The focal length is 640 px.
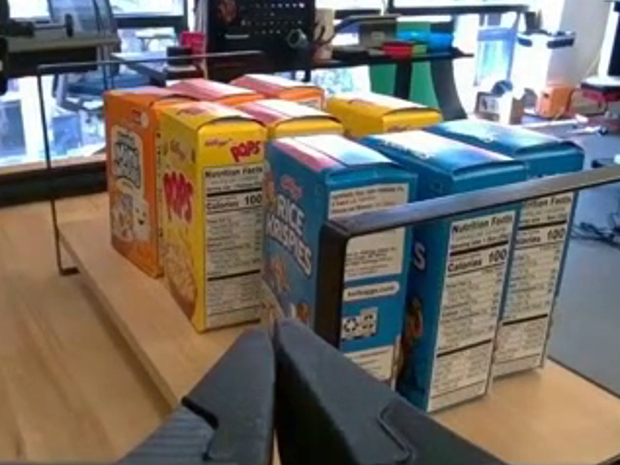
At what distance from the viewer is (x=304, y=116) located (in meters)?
0.36

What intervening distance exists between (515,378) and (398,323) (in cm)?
9.4

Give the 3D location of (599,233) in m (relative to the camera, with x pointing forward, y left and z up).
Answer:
(3.107, -1.296, -0.005)

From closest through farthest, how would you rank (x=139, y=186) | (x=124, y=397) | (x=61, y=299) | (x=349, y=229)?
1. (x=349, y=229)
2. (x=124, y=397)
3. (x=139, y=186)
4. (x=61, y=299)

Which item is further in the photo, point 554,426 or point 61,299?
point 61,299

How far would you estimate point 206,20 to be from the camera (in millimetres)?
2410

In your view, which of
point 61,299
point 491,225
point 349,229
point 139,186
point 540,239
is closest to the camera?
point 349,229

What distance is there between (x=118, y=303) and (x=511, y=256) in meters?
0.24

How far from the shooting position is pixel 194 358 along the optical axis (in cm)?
35.0

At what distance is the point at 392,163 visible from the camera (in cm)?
27.9

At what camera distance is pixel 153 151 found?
1.306ft

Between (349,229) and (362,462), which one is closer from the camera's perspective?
(362,462)

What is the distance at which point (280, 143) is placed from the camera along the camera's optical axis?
308 millimetres

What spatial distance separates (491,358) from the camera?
0.33m

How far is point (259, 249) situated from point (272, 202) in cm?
5.7

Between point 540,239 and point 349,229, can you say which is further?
point 540,239

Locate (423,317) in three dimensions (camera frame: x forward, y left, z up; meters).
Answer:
(0.298, -0.050, -0.039)

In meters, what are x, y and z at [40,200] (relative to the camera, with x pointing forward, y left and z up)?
(0.722, 0.323, 0.039)

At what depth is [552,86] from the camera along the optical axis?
5179 millimetres

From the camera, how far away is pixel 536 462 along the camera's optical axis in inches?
11.63

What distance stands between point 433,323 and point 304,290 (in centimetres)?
6.0

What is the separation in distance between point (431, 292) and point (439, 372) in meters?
0.04

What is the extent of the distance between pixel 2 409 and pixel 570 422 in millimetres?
313
